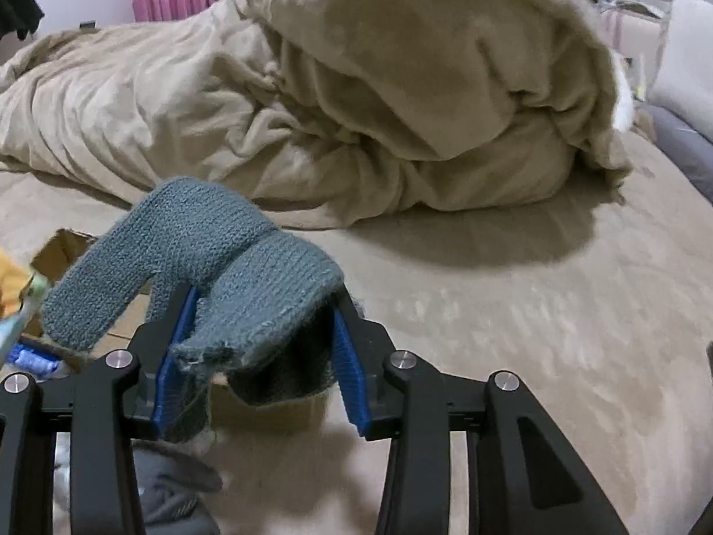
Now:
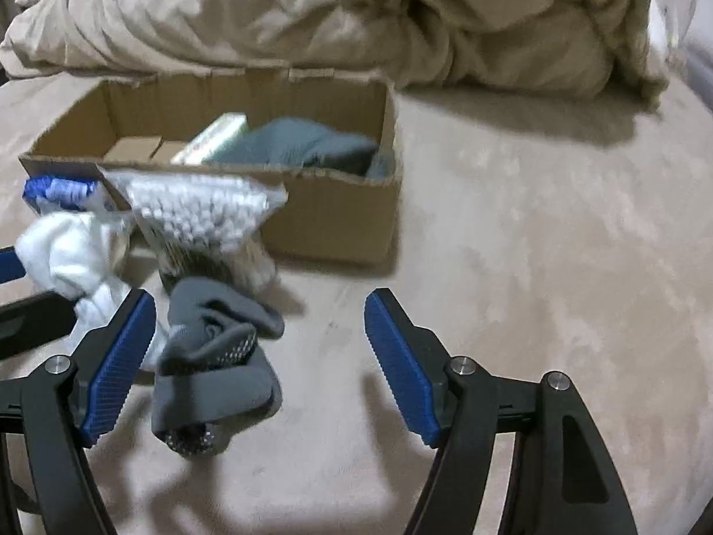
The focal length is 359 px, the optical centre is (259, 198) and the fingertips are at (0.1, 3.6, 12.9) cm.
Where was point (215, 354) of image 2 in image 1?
[166, 514]
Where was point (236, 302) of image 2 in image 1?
[180, 474]
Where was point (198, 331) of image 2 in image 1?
[149, 497]
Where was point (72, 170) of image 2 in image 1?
[39, 346]
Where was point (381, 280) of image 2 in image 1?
[307, 444]
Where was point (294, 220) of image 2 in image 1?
[233, 396]
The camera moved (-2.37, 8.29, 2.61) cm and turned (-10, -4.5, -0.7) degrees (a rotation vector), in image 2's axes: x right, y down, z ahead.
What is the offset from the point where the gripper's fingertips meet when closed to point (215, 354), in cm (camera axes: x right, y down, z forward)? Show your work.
In image 1: (166, 514)
Lens distortion: too large to triangulate
Estimated depth ≈ 14.5 cm
Right of the camera ≈ -1.9 cm
Down from the camera ≈ 6.8 cm
Offset = (right, down, depth) - fingertips = (-1.9, 6.8, 14.5) - (0.1, 3.6, 12.9) = (-2.0, 3.2, 1.6) cm
Between the fingers? no
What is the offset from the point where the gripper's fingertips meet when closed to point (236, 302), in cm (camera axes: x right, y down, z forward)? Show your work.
In image 1: (180, 474)
Lens distortion: too large to triangulate
Estimated depth ≈ 16.7 cm
Right of the camera ≈ -1.1 cm
Down from the camera ≈ 5.0 cm
Offset = (right, down, depth) - fingertips = (-1.1, 5.0, 16.7) - (0.1, 3.6, 12.9) = (-1.2, 1.4, 3.8) cm
Between the fingers? no
